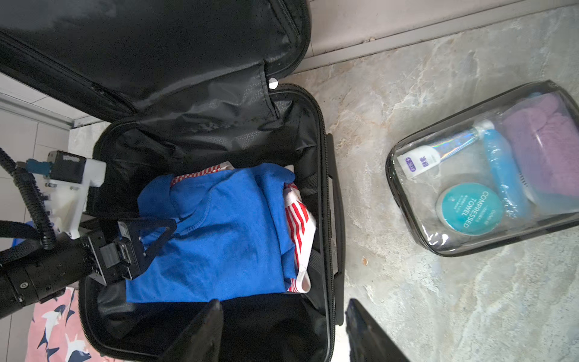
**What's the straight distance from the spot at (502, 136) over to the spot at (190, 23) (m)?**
0.374 metres

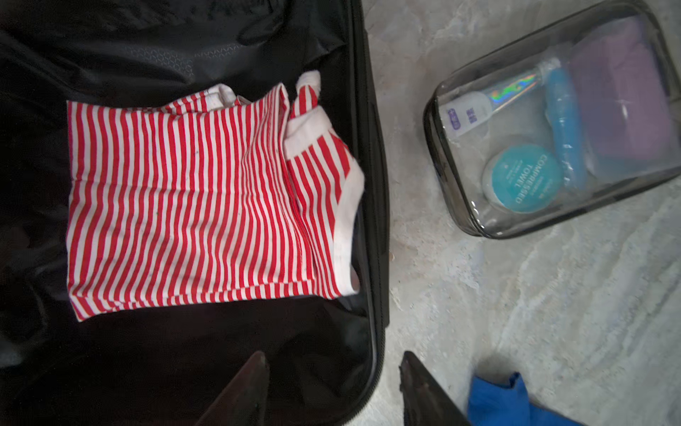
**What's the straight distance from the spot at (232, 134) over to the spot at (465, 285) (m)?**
0.268 metres

